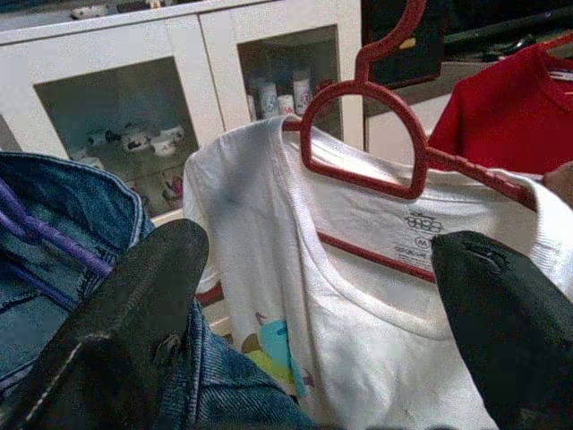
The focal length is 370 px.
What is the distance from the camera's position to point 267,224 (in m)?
0.32

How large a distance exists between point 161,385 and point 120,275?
0.075 feet

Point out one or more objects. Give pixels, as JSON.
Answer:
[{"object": "hanger", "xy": [393, 153]}]

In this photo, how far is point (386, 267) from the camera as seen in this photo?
0.28 meters

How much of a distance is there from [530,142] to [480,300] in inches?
14.47

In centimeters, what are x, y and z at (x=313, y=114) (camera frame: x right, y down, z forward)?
(1.5, -7.1, 26.2)

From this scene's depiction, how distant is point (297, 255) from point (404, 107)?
14.7 centimetres

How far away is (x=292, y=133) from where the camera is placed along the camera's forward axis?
280mm

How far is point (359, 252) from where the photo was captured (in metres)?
0.28

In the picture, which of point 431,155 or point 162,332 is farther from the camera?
point 431,155

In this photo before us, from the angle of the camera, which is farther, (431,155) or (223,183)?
(223,183)

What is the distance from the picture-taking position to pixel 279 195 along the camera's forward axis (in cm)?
29.7

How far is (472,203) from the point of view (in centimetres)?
22.0

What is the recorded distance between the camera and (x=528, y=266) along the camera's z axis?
0.07m

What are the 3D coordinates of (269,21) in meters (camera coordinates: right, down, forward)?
(-0.047, -0.381, 0.728)

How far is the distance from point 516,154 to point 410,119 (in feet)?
0.78

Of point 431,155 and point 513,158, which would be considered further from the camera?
point 513,158

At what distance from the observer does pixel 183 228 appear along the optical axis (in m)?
0.09
